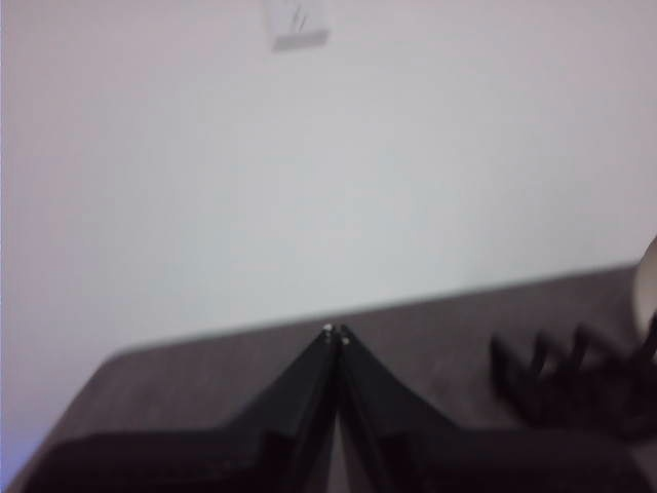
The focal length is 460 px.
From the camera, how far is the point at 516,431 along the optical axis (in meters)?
0.058

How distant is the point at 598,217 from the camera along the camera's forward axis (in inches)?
33.81

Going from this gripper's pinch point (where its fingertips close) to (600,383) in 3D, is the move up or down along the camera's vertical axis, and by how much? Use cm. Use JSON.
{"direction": "down", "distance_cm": 12.7}

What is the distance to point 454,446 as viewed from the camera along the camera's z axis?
0.055m

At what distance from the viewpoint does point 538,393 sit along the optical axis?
0.450 meters

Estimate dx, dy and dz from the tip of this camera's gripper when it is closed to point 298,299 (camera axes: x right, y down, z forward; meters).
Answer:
(-0.067, 0.066, 0.699)

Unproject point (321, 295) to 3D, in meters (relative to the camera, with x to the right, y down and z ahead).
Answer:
(-0.025, 0.086, 0.835)

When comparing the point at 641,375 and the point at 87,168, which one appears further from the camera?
the point at 87,168

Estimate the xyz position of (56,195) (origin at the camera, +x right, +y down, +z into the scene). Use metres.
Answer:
(-0.445, -0.083, 0.748)

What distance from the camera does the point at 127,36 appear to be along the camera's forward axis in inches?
27.81

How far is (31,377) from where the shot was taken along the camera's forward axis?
0.810m

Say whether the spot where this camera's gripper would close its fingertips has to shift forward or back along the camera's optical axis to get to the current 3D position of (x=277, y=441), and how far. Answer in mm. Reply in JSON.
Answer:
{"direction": "back", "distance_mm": 69}

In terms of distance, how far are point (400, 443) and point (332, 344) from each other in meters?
0.056

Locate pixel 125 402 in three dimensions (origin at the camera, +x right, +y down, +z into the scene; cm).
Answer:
(-29.9, 22.0, 66.7)

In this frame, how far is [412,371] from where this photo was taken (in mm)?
638

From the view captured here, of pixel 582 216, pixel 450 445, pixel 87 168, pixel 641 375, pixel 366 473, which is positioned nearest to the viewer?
pixel 450 445

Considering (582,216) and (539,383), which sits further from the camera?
(582,216)

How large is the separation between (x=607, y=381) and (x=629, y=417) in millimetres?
83

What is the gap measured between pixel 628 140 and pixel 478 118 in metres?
0.275

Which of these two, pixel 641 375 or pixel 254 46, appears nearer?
pixel 641 375

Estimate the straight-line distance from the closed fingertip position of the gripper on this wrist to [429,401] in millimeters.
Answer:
480

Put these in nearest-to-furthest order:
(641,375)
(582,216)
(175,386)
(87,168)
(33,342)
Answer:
1. (641,375)
2. (175,386)
3. (87,168)
4. (33,342)
5. (582,216)

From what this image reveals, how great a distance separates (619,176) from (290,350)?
25.82 inches

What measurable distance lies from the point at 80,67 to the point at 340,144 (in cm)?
41.2

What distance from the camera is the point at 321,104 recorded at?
0.756 metres

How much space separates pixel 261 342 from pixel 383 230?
28.3 cm

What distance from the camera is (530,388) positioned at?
0.462 meters
